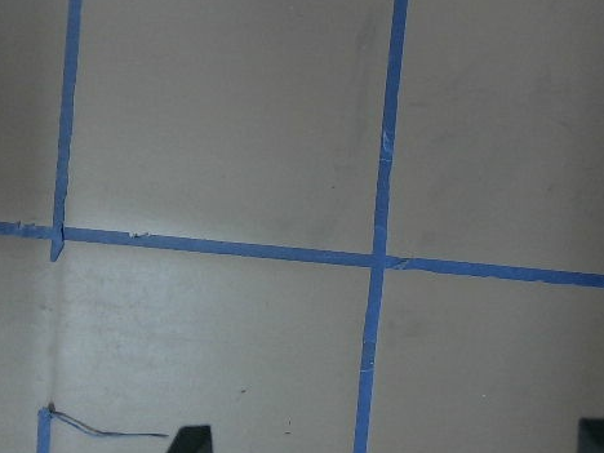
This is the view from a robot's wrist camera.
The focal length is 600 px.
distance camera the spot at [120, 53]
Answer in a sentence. The spot at [120, 53] appears at a camera distance of 461 millimetres.
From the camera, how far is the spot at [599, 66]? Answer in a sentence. The spot at [599, 66] appears at a camera distance of 428 millimetres.
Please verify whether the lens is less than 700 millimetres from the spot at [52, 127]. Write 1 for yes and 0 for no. 1
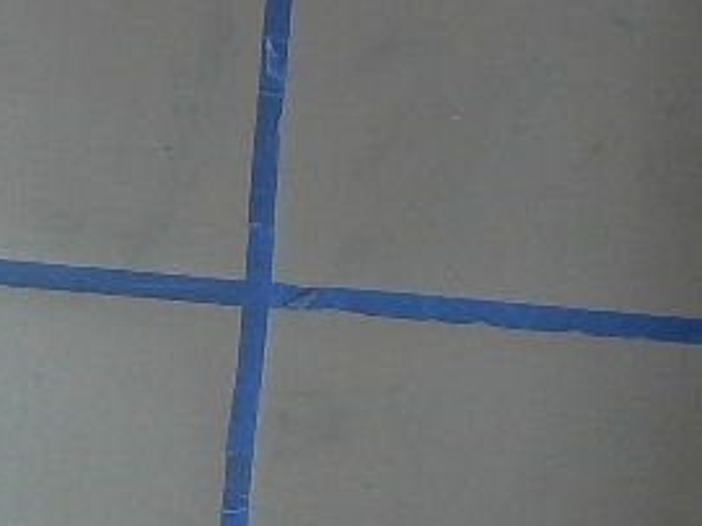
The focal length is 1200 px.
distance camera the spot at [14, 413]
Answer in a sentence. The spot at [14, 413] appears at a camera distance of 458 millimetres.
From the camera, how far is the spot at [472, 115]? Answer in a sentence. The spot at [472, 115] appears at a camera distance of 466 millimetres.
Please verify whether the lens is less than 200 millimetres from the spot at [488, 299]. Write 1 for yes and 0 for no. 0
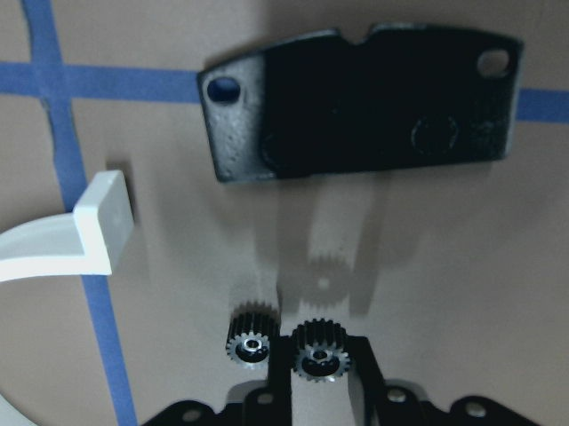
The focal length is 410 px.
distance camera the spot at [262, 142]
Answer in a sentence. The spot at [262, 142] appears at a camera distance of 121 millimetres.
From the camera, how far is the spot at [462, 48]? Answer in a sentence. The spot at [462, 48] appears at a camera distance of 108 millimetres.
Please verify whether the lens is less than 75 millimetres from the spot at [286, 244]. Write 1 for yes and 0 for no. 0
